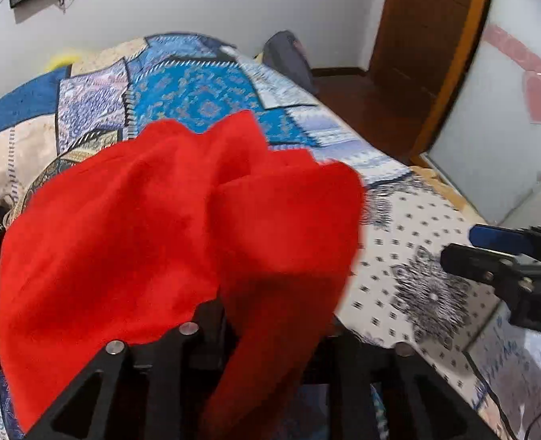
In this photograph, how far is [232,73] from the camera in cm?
39.2

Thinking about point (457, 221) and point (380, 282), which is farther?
point (457, 221)

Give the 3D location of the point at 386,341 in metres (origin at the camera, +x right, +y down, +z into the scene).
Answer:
(0.091, 0.093, 0.158)

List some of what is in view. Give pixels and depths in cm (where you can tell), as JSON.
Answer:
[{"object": "red garment", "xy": [149, 236]}, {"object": "bed", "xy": [413, 220], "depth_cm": 23.7}]

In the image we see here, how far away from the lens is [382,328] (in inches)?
6.56

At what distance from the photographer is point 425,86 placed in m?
1.276

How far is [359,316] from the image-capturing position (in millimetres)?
174

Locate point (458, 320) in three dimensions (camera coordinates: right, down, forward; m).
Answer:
(0.184, 0.097, 0.172)

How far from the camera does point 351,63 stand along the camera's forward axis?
64.49 inches

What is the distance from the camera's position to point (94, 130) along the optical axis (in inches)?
9.98

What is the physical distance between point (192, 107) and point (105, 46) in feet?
3.405

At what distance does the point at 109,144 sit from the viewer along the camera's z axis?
8.94 inches

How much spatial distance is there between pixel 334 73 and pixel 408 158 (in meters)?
0.993

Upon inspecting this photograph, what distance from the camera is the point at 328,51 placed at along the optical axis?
1461mm

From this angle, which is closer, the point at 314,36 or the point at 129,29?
the point at 129,29

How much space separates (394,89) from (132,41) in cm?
179.9

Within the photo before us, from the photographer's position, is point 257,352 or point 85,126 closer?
point 257,352

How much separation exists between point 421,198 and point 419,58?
167.6 cm
